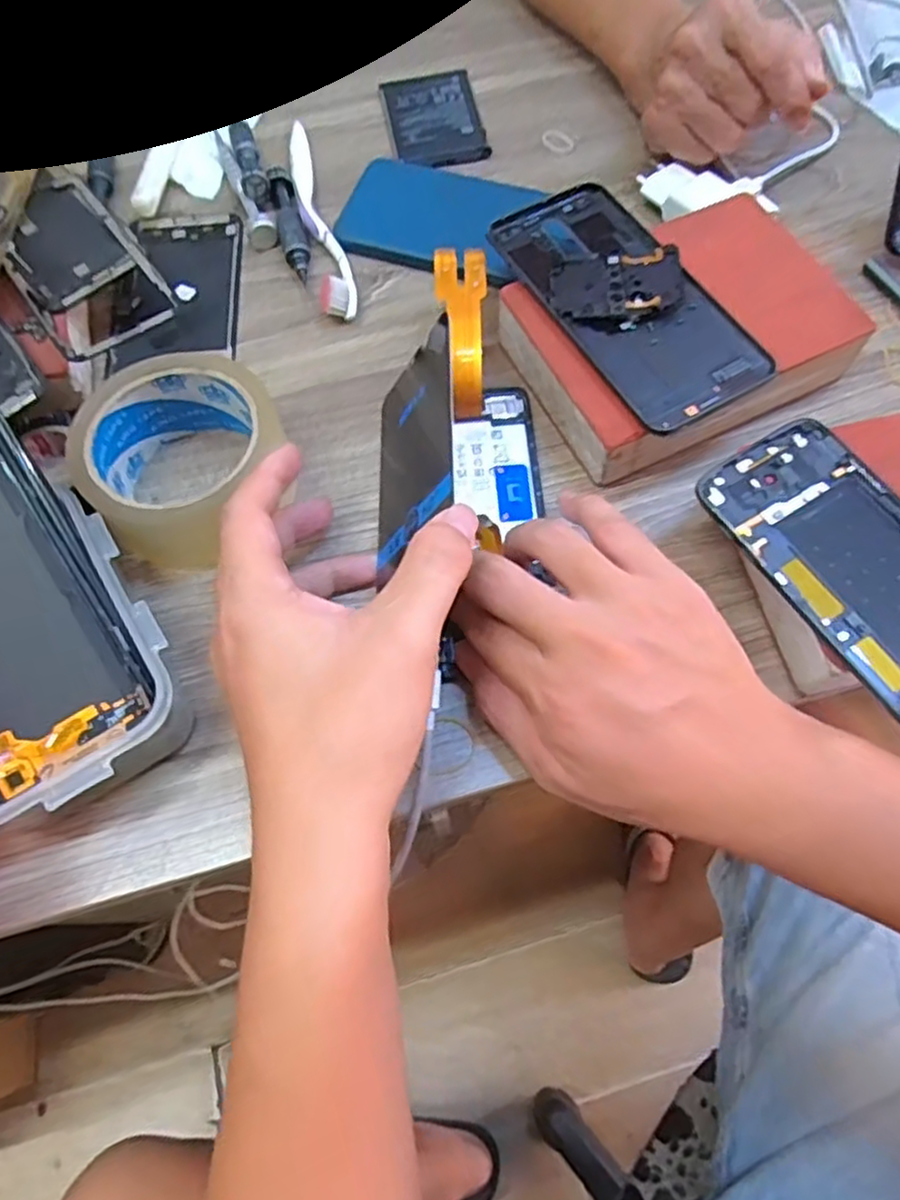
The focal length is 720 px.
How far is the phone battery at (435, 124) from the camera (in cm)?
49.7
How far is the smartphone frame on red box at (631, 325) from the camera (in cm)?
37.7
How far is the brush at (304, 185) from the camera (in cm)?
45.6
